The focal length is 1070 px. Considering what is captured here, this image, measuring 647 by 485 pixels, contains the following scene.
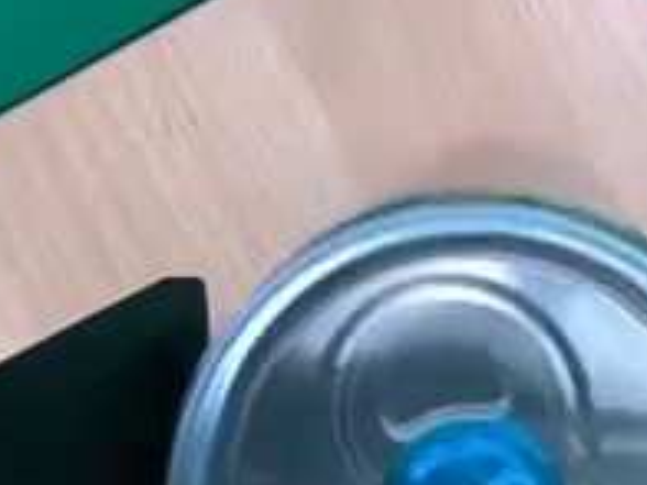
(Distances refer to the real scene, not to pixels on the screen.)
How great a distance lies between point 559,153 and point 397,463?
0.134m

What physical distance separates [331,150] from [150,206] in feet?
0.131

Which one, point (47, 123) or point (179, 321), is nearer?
point (179, 321)

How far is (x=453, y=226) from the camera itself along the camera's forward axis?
3.49 inches

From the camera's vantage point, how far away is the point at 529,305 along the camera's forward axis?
0.296ft

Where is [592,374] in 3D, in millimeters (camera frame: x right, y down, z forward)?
(23, 11, 90)

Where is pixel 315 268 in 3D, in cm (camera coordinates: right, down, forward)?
(0.0, 0.2, 9.0)

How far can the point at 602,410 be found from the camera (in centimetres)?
9.0

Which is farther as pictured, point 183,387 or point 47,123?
point 47,123

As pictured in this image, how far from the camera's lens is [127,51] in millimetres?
224

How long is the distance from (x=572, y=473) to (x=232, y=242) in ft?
0.467

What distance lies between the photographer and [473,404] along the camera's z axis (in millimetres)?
92

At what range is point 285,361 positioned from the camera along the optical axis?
9.2 centimetres

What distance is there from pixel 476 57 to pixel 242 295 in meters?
0.069

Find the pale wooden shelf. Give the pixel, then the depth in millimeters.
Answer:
(368, 41), 216 millimeters

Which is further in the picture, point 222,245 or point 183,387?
point 222,245

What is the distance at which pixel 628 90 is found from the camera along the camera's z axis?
0.210m

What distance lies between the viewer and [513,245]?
89mm
